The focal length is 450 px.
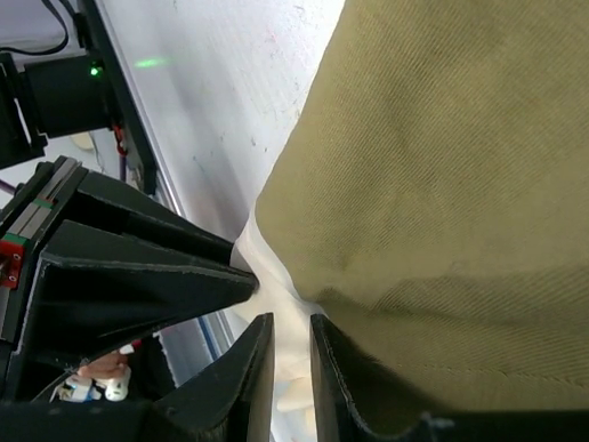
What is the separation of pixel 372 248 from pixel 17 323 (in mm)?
131

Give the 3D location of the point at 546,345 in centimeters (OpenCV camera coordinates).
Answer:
(3.9, 1.9, 6.9)

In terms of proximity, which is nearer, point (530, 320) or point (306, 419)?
point (530, 320)

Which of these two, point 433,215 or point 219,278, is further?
point 219,278

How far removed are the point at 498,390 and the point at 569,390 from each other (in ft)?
0.05

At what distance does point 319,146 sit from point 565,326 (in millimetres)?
65

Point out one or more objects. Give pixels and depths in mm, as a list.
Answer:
- olive-tan underwear (470,171): 71 mm

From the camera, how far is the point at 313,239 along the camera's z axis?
0.420ft

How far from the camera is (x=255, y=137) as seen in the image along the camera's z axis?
15.9 centimetres

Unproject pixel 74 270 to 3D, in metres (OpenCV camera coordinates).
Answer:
(-0.076, 0.017, 0.155)

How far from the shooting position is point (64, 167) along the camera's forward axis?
19.4 centimetres

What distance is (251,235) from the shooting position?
17.2 centimetres

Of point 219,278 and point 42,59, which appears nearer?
point 219,278

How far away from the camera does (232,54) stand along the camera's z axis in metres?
0.15

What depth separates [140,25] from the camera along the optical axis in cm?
26.8

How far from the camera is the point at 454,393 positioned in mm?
93

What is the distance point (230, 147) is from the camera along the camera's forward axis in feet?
0.61

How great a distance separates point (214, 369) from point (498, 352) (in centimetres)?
5.4
